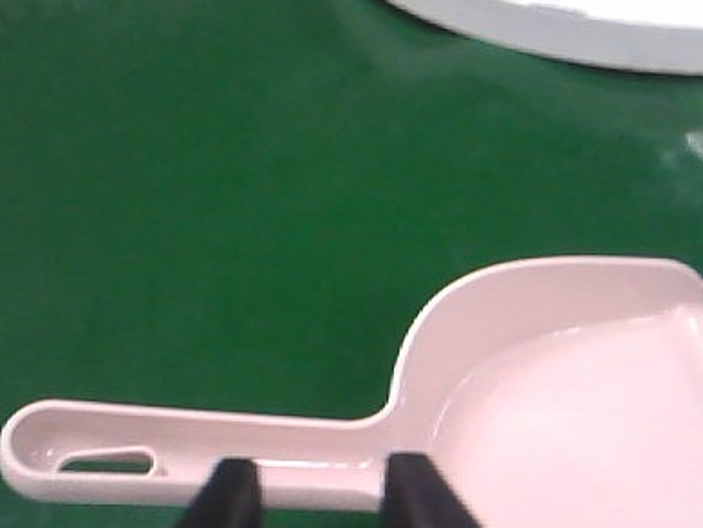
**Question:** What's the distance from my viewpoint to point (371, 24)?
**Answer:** 607 mm.

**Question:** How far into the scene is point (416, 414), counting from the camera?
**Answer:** 340 mm.

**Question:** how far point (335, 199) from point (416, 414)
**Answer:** 176 mm.

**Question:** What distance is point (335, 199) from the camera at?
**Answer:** 486 mm.

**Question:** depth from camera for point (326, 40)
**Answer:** 597 mm.

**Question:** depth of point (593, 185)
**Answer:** 488 mm.

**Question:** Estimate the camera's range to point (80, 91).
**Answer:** 564 mm.

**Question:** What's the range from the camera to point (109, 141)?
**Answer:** 526 mm.

